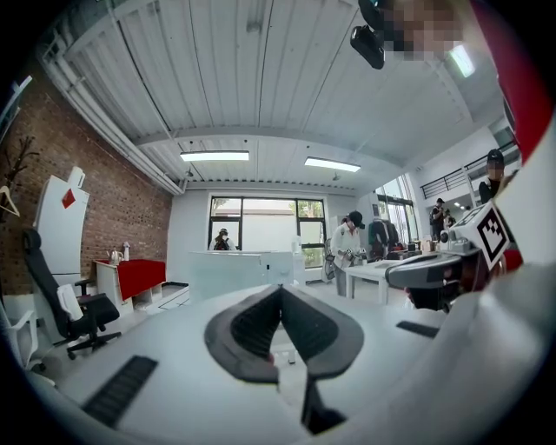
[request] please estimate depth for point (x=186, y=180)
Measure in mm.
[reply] 3079 mm
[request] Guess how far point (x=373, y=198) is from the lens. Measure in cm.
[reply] 431.4 cm
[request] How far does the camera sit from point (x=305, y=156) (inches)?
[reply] 101.0 in
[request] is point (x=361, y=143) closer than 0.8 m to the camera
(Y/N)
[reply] N
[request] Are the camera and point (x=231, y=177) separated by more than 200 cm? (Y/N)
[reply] Y
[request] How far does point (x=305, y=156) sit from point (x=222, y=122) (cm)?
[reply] 169.9 cm
